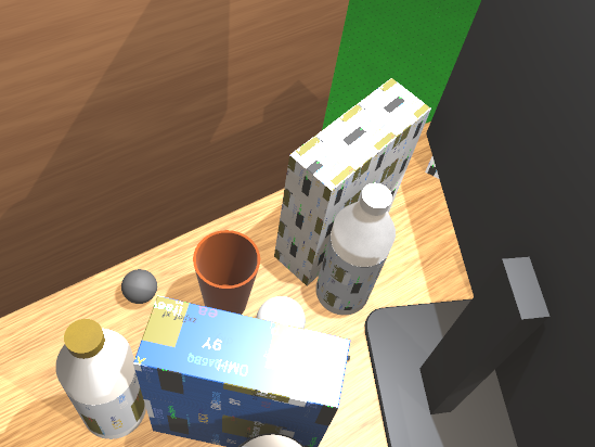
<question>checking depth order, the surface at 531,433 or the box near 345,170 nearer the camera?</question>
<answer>the surface at 531,433</answer>
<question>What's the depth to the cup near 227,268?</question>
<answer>79.4 cm</answer>
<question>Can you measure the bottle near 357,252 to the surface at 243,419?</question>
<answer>19.9 cm</answer>
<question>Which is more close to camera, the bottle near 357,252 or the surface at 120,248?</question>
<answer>the bottle near 357,252</answer>
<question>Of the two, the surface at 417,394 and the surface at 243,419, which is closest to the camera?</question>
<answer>the surface at 243,419</answer>
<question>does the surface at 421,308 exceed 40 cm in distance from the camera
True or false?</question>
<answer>true</answer>
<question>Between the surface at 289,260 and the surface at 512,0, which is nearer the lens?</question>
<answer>the surface at 512,0</answer>
